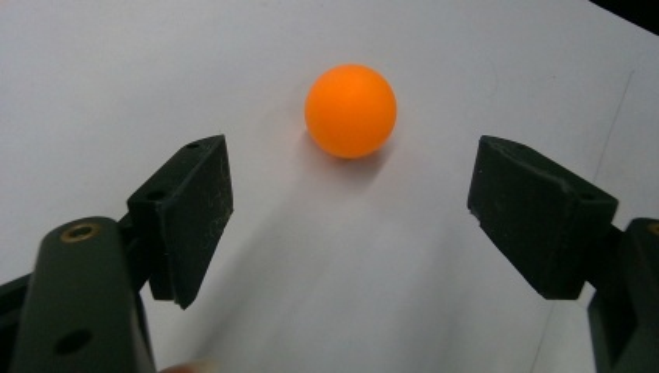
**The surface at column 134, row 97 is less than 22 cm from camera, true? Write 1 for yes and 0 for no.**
1

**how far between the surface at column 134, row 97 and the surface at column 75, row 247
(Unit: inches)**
About 4.6 in.

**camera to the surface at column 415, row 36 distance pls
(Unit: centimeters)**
Estimated at 21.4 cm.

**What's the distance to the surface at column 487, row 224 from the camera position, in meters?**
Somewhere near 0.102 m.

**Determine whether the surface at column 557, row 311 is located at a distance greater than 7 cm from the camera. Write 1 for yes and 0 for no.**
1

